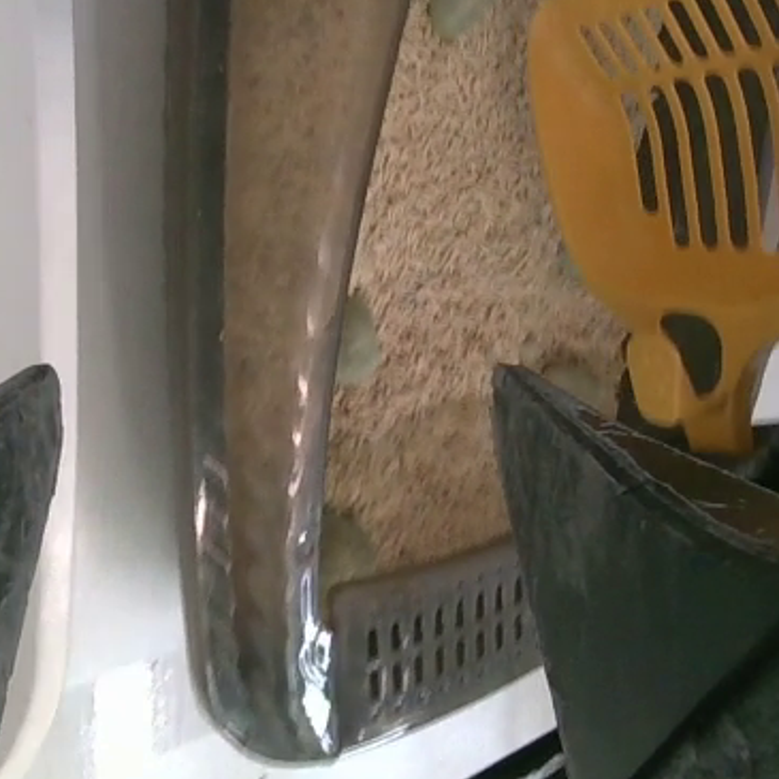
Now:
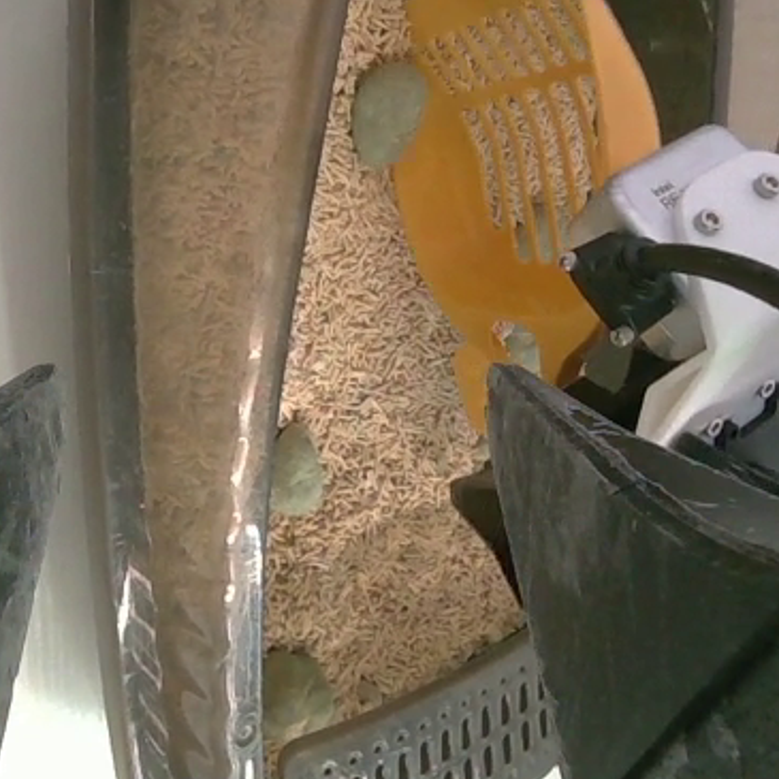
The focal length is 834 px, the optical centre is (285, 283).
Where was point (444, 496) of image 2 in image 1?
[490, 388]
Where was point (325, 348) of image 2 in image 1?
[387, 233]
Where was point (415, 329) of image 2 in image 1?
[472, 225]
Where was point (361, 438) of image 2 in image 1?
[414, 326]
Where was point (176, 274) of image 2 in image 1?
[264, 121]
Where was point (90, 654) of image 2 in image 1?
[156, 499]
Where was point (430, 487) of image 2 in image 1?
[476, 379]
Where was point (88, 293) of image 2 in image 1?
[182, 139]
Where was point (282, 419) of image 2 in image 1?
[343, 295]
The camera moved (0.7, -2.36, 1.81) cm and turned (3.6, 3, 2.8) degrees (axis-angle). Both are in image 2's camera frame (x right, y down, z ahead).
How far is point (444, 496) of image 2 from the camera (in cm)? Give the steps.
In image 1: (490, 388)
Lens distortion: small
With the camera's turn undone = (490, 388) rotated by (-3.6, -3, -2.8) degrees = (452, 431)
Parallax in y = 431 - 496 = -65 px
Pixels from centre = 431 - 283 = 148 px
Depth = (focal length * move down - pixels from centre * move ahead) / parallax = (834 * (-2.36) - 148 * 1.81) / (-65) = (-1968.24 - 267.88) / (-65) = -2236.12 / (-65) = 34.4 cm
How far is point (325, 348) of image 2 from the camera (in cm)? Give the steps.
In image 1: (387, 233)
Lens distortion: small
With the camera's turn undone = (387, 233) rotated by (-3.6, -3, -2.8) degrees = (342, 282)
Parallax in y = 282 - 348 = -66 px
Pixels from centre = 282 - 283 = -1 px
Depth = (focal length * move down - pixels from centre * move ahead) / parallax = (834 * (-2.36) - (-1) * 1.81) / (-66) = (-1968.24 - (-1.81)) / (-66) = -1966.43 / (-66) = 29.8 cm
